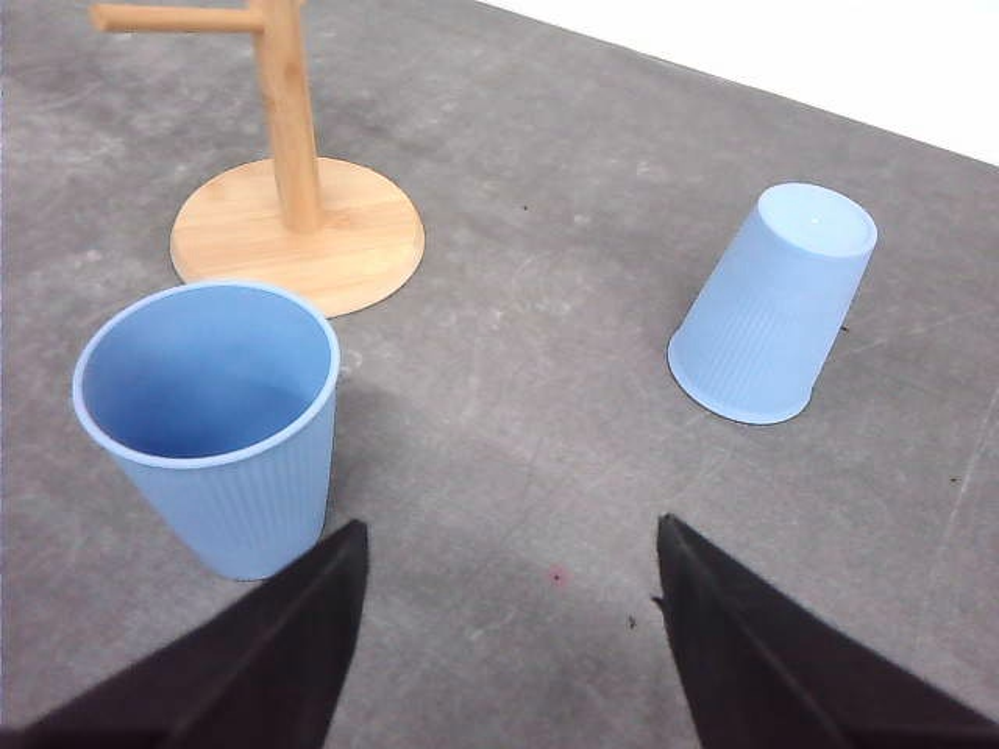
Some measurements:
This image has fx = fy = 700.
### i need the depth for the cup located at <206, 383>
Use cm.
Somewhere near 28.9 centimetres.

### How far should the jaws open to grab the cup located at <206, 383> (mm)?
roughly 81 millimetres

